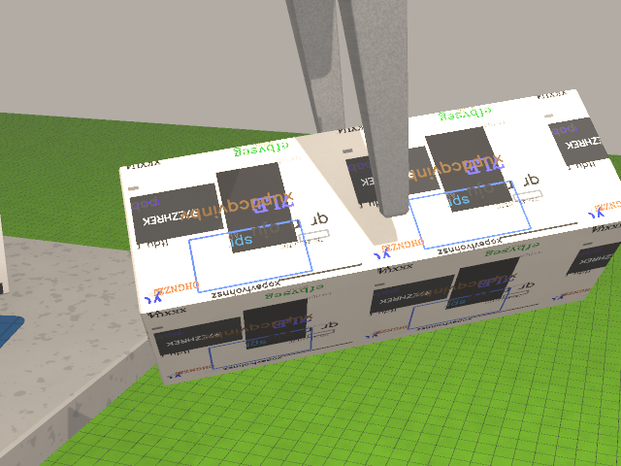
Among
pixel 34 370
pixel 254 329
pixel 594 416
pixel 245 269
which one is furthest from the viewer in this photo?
pixel 594 416

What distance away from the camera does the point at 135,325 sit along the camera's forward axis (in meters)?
0.70

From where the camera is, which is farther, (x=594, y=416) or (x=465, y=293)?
(x=594, y=416)

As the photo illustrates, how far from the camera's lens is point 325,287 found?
1.166 ft

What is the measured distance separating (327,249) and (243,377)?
1.98 metres

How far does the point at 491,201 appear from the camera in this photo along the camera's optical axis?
368 millimetres

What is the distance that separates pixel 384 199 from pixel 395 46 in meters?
0.06

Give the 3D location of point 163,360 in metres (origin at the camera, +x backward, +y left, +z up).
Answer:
(-0.380, 0.063, -0.054)

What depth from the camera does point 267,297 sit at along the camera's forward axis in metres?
0.35

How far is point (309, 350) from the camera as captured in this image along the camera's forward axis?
408mm

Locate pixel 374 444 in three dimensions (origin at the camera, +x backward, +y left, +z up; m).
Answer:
(-1.986, -0.142, -0.471)

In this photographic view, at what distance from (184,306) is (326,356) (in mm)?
2090

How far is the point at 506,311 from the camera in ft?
1.38

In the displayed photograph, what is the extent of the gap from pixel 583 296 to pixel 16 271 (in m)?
0.56

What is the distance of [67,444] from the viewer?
199.0cm

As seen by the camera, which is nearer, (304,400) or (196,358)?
(196,358)

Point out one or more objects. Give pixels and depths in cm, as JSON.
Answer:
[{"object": "box", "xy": [355, 272], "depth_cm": 35.0}]

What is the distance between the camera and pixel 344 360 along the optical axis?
2384 millimetres
